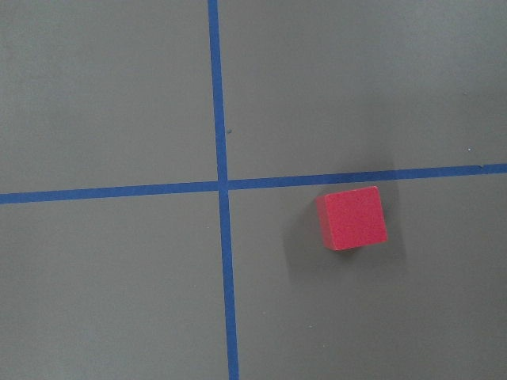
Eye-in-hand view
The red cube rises 5.0 cm from the table.
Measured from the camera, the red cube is 32.9 cm away.
